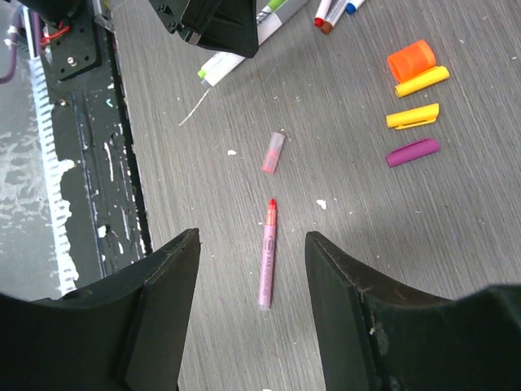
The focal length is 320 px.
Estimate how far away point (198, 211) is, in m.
0.338
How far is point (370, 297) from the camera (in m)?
0.071
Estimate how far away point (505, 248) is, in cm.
25.2
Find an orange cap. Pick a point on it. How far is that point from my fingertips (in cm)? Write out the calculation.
Where the fingertips would meet: pixel (251, 237), depth ≈ 14.9 cm
Orange cap: pixel (415, 59), depth ≈ 27.1 cm
Forward = object depth - fingertip depth = 27.1 - 14.9 = 12.2 cm
Right of the fingertips ≈ 13.9 cm
Down from the fingertips ≈ -13.8 cm
Straight-line distance = √(forward² + right² + down²) = √(12.2² + 13.9² + (-13.8)²) = 23.1 cm
